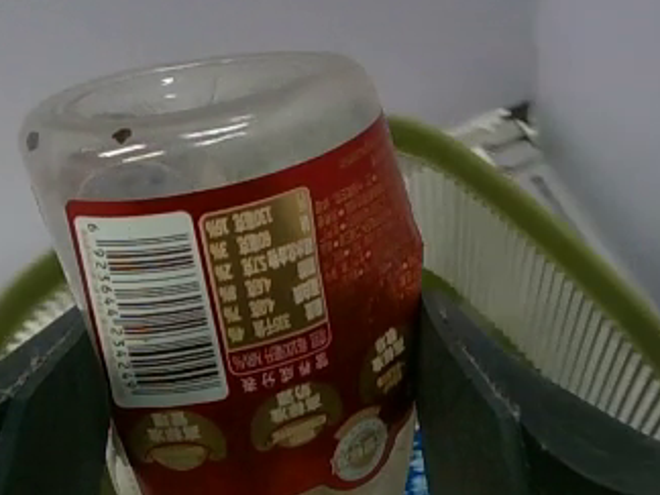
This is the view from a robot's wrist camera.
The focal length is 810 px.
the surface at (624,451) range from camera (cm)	8.1
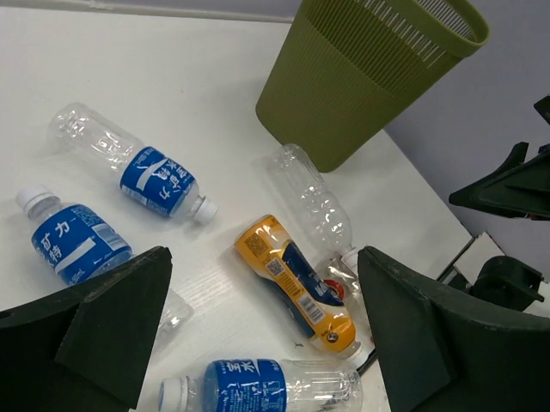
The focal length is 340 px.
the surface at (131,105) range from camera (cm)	49.9
